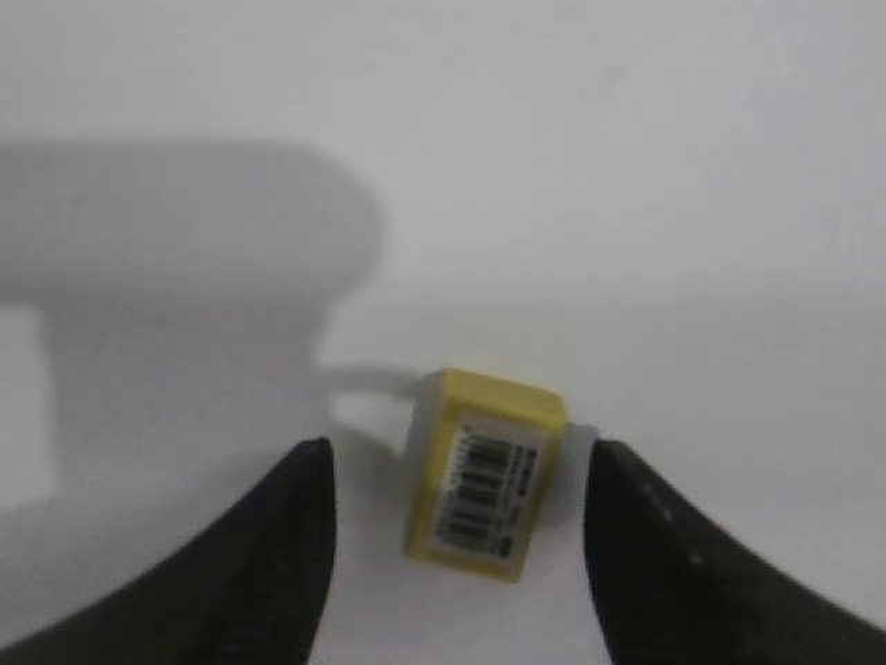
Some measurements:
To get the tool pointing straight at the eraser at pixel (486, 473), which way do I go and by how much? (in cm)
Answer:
right by 0.5, up by 0.7
